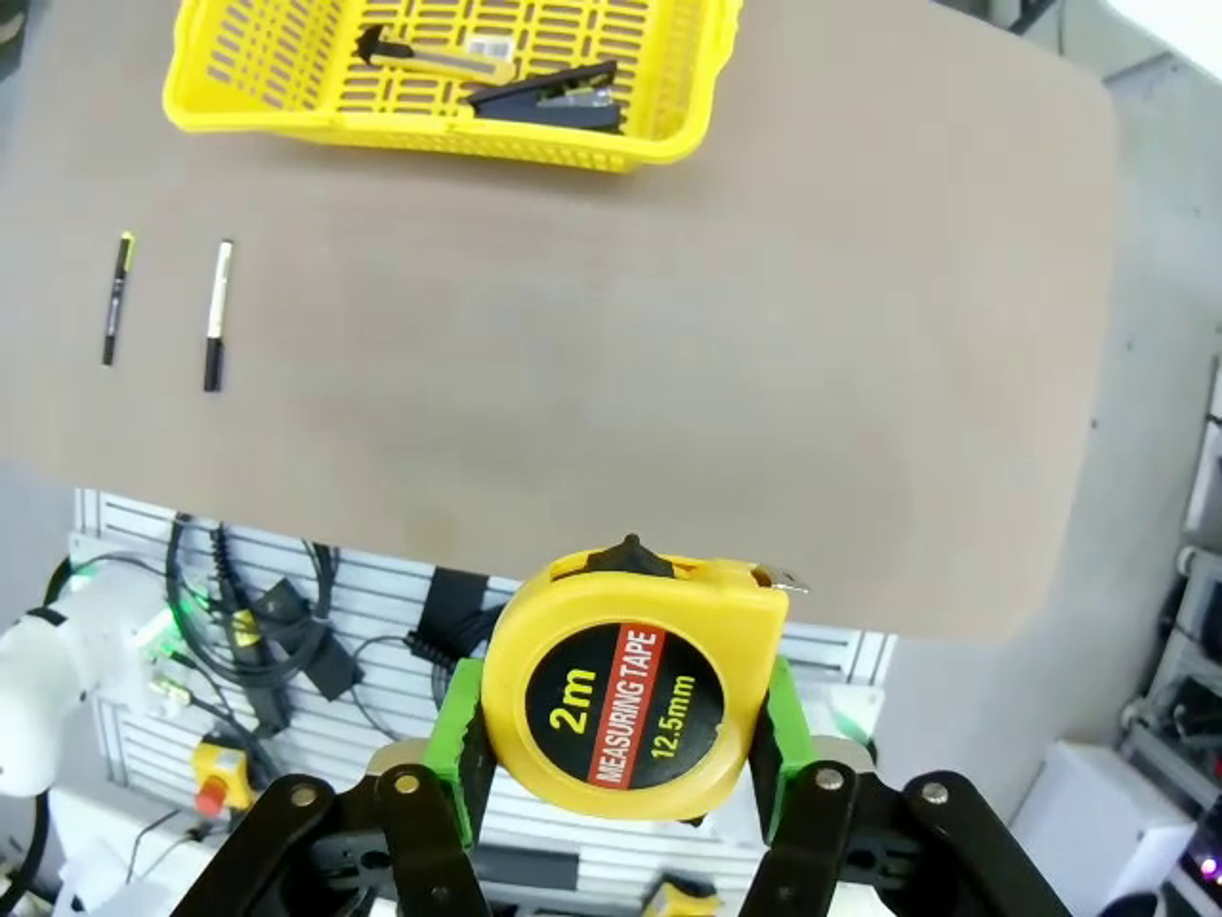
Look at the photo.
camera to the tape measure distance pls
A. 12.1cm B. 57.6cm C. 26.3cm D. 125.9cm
A
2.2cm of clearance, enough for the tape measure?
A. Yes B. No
B
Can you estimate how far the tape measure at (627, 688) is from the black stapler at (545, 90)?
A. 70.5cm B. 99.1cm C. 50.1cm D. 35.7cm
C
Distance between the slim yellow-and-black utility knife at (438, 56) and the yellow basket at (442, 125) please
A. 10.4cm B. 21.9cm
B
